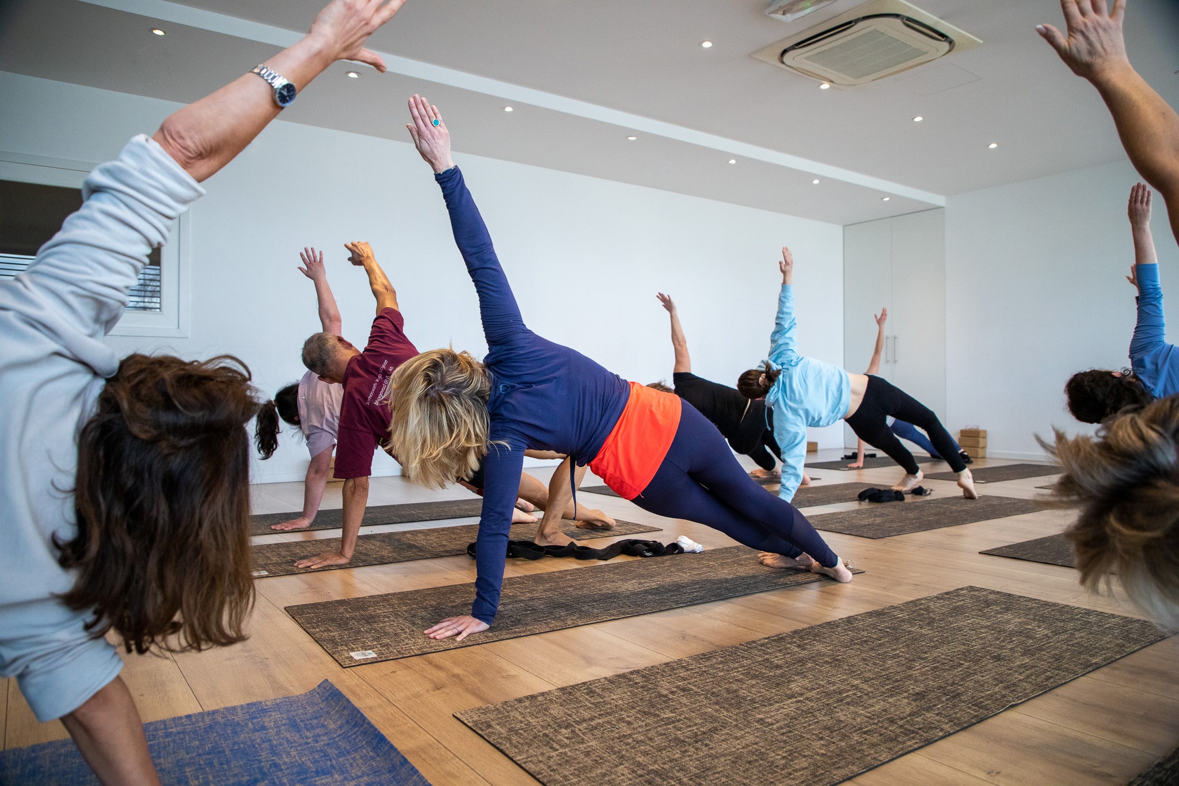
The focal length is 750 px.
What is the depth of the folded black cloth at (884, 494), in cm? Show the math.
Edge pixels: (858, 494), (905, 497)
Actual size ≈ 29.7 cm
Apparent size = √((905 - 858)² + (497 - 494)²) = 47 px
Distance from the camera = focal length × actual size / apparent size = 750 × 29.7 / 47 = 473.9 cm
